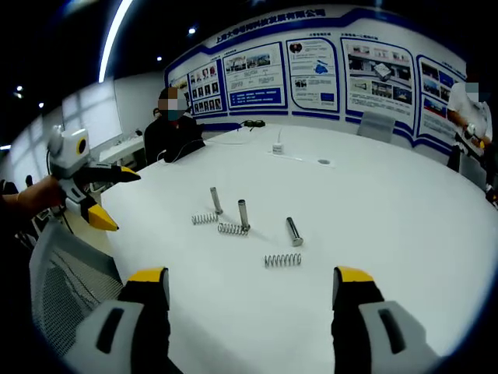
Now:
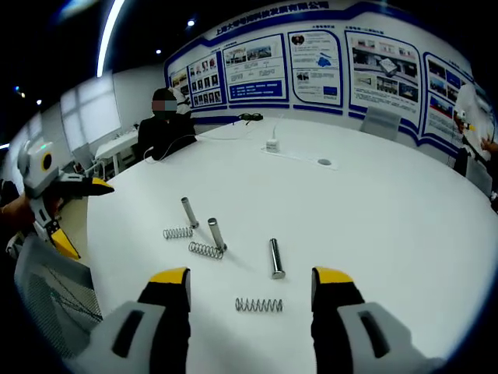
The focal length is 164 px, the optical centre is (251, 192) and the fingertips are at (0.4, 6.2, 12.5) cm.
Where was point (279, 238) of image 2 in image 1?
[294, 216]
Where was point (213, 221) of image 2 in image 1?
[242, 202]
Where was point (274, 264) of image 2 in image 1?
[292, 235]
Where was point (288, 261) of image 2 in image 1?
[304, 234]
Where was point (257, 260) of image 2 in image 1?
[277, 234]
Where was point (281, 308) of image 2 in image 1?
[300, 261]
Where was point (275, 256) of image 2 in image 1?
[293, 229]
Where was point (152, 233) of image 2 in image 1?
[180, 220]
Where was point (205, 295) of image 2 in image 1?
[234, 263]
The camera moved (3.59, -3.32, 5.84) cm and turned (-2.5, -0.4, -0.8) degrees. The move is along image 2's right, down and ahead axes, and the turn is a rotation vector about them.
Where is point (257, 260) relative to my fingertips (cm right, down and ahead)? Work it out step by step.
In image 1: (277, 234)
Lens distortion: too large to triangulate
Depth ~ 20.8 cm
Right of the camera ~ 0.7 cm
Down from the camera ~ 9.2 cm
Offset = (right, down, depth) - fingertips = (0.7, 9.2, 20.8) - (0.4, 6.2, 12.5) = (0.3, 3.0, 8.3) cm
Would closing now pinch that exact spot? no
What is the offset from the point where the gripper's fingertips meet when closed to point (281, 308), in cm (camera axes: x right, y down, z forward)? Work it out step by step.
In image 1: (300, 261)
Lens distortion: too large to triangulate
Depth ~ 14.6 cm
Right of the camera ~ 3.3 cm
Down from the camera ~ 12.9 cm
Offset = (right, down, depth) - fingertips = (3.3, 12.9, 14.6) - (0.4, 6.2, 12.5) = (2.9, 6.7, 2.1) cm
Would closing now pinch that exact spot? no
